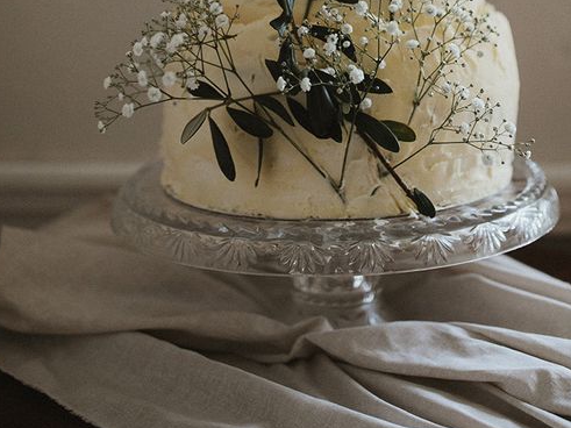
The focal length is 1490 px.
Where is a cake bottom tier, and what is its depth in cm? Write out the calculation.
Location: (361, 169)
Edges: (162, 176), (514, 120)
Size in pixels = √((514 - 162)² + (176 - 120)²) = 356 px
Physical size ≈ 20.5 cm
Depth = focal length · physical size / size in pixels = 1490 · 20.5 / 356 = 85.8 cm
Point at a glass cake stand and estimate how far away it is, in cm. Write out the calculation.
Location: (335, 245)
Edges: (119, 235), (551, 228)
Size in pixels = √((551 - 119)² + (235 - 228)²) = 432 px
Physical size ≈ 24.6 cm
Depth = focal length · physical size / size in pixels = 1490 · 24.6 / 432 = 84.8 cm
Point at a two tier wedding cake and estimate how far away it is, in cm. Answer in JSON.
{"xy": [332, 18], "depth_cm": 82.2}
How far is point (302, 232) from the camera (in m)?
0.83
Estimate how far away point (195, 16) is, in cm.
84.7
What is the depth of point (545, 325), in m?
0.88
